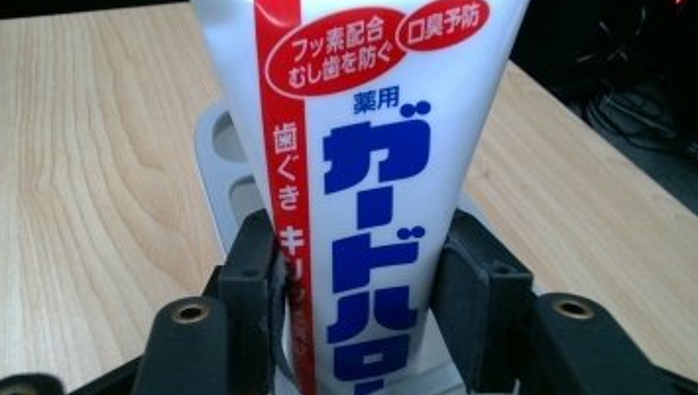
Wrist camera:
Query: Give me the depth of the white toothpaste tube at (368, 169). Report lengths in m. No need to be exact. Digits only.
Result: 0.07
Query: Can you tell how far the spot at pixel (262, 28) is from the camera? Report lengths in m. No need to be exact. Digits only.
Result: 0.05
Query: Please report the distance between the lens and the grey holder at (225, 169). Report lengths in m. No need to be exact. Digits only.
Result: 0.11
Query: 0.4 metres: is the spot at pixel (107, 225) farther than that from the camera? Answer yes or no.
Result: no
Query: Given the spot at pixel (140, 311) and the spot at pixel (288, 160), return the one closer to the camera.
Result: spot at pixel (288, 160)
